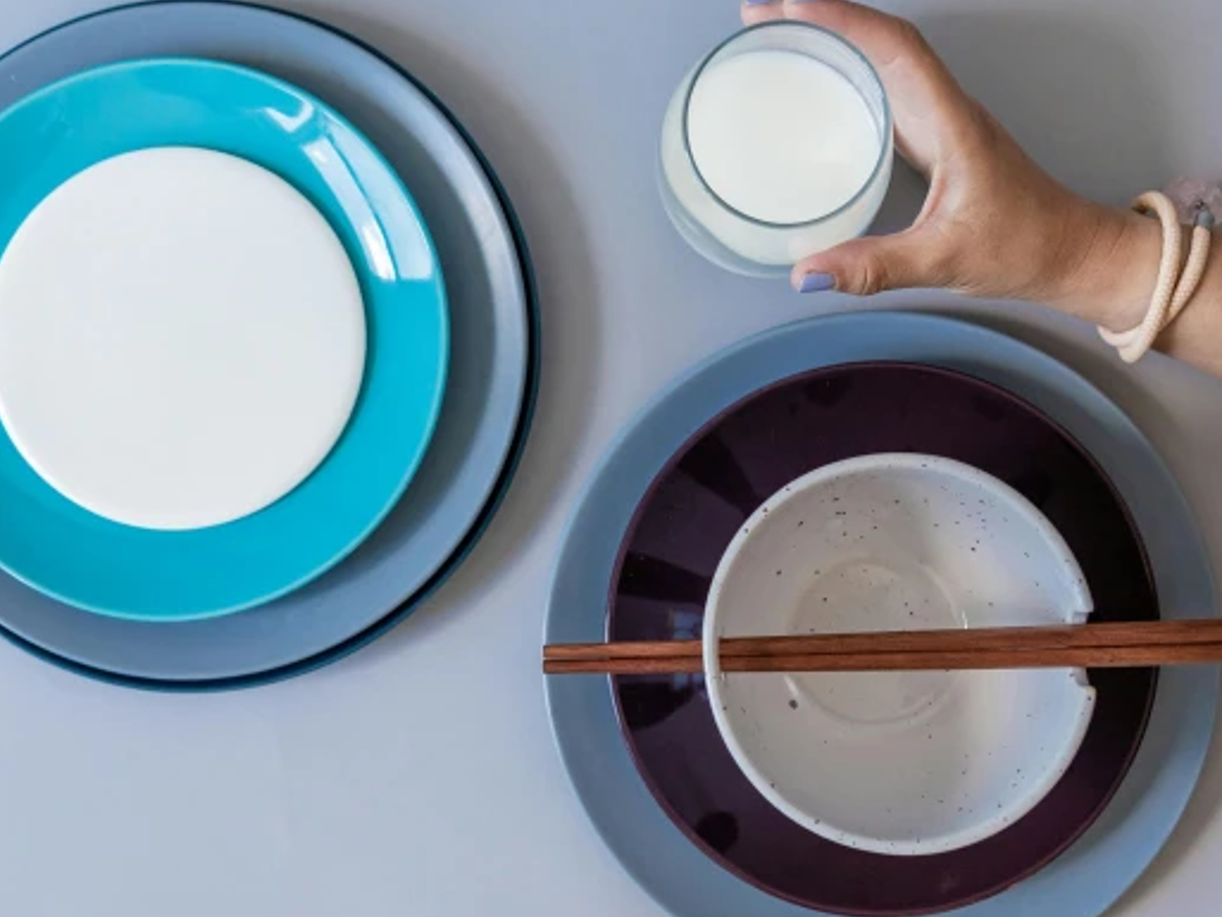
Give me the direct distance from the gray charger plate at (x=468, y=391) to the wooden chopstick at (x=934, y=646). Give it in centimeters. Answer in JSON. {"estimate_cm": 19.4}
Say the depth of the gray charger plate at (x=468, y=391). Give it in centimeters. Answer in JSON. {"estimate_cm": 64.4}
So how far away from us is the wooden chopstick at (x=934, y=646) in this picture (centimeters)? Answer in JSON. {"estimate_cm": 58.5}
